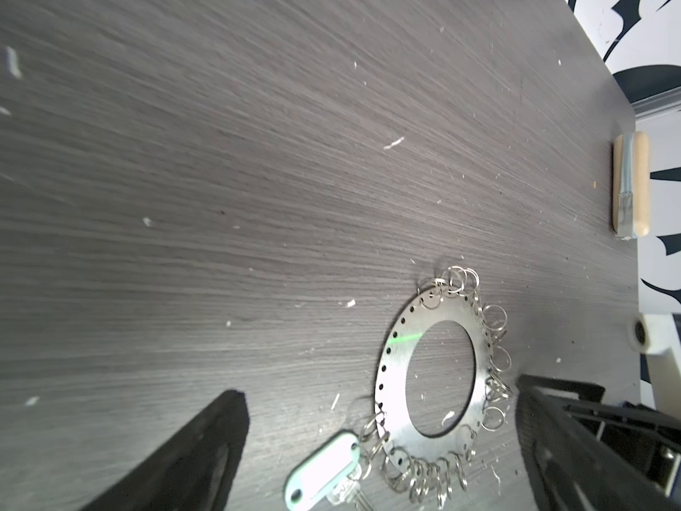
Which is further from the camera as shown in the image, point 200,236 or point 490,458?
point 490,458

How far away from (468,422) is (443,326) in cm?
8.8

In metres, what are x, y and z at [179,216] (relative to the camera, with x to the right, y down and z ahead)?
(-0.076, -0.018, 0.147)

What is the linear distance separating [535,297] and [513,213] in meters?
0.098

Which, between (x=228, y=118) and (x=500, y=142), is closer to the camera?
(x=228, y=118)

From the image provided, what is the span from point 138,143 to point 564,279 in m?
0.449

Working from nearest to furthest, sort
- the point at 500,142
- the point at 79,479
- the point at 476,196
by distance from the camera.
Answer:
1. the point at 79,479
2. the point at 476,196
3. the point at 500,142

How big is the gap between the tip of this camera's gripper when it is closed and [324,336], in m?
0.089

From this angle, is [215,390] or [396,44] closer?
[215,390]

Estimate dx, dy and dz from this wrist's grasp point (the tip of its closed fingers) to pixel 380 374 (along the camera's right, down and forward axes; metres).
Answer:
(0.017, 0.030, 0.106)

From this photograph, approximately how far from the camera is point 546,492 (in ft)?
0.244

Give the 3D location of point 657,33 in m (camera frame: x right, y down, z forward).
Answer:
(0.565, -0.372, 0.421)

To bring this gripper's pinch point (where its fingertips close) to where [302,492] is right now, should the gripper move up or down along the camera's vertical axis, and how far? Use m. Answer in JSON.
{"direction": "down", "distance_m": 0.081}

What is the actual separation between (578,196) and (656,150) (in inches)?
17.28

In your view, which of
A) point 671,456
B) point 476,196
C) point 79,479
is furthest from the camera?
point 476,196

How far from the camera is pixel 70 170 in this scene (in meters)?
0.131

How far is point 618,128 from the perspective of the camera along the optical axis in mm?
491

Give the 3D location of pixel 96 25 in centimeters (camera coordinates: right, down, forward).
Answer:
(-10.3, -9.2, 13.4)

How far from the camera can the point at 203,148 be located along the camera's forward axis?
5.99 inches

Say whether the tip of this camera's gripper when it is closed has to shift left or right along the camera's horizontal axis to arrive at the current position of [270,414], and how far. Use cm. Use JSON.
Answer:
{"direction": "left", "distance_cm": 4.9}

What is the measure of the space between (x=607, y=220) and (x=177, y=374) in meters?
0.622

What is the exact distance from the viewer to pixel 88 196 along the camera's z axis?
5.24 inches

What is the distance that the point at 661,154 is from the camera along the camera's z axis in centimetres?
54.9

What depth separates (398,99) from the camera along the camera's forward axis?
214 millimetres

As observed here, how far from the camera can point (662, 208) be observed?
21.30 inches

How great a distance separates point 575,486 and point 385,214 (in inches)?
6.51

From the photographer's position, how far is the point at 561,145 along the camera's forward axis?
0.357 meters
